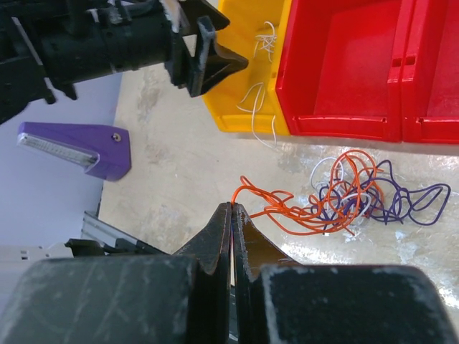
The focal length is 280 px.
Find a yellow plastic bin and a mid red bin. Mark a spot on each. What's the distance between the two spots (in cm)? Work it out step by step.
Yellow plastic bin: at (247, 16), depth ≈ 39.6 cm
Mid red bin: at (338, 86), depth ≈ 33.7 cm
Difference across the image ≈ 16.0 cm
Depth difference = 39.6 - 33.7 = 5.9 cm
Total distance = √(difference across the image² + depth difference²) = √(16.0² + 5.9²) = 17.1 cm
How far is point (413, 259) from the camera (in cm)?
27.0
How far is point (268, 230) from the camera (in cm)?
38.0
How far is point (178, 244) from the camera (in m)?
0.496
